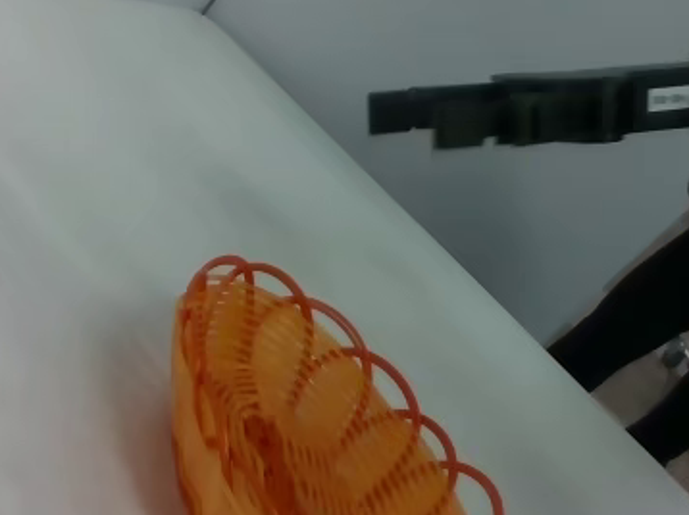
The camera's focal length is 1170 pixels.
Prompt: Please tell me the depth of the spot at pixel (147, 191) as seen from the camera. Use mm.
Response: Its depth is about 559 mm.

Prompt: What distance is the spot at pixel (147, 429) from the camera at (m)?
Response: 0.408 m, roughly.

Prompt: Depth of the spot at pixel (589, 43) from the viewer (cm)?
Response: I'd estimate 79.0 cm.

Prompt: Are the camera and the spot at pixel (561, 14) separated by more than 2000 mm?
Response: No

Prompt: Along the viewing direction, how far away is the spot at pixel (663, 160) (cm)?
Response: That's 79.4 cm.

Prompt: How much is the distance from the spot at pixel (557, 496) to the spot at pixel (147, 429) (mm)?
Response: Estimated: 295 mm.

